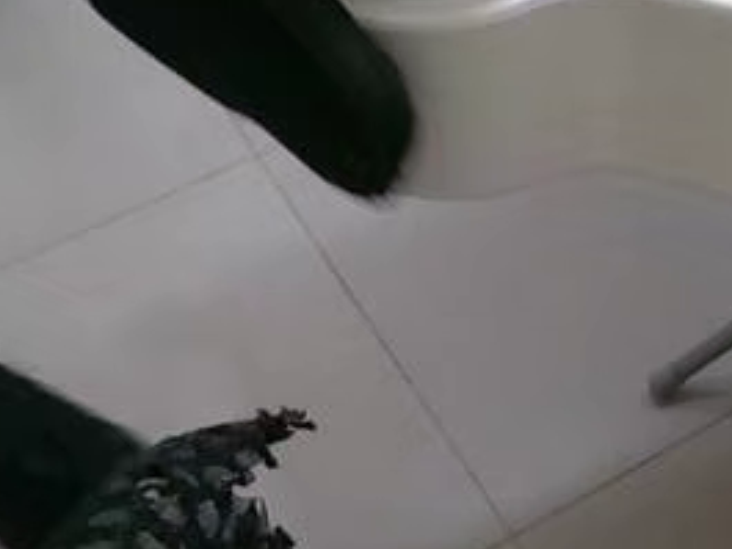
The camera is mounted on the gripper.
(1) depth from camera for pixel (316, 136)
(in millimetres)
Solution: Around 172 millimetres.
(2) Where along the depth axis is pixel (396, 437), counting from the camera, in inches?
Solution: 37 inches or so.
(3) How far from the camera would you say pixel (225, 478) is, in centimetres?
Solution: 9 centimetres.
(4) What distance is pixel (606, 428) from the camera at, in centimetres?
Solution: Roughly 91 centimetres from the viewpoint.
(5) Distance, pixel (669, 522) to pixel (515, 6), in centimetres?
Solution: Somewhere around 75 centimetres.
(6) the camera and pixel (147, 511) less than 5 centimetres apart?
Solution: Nope
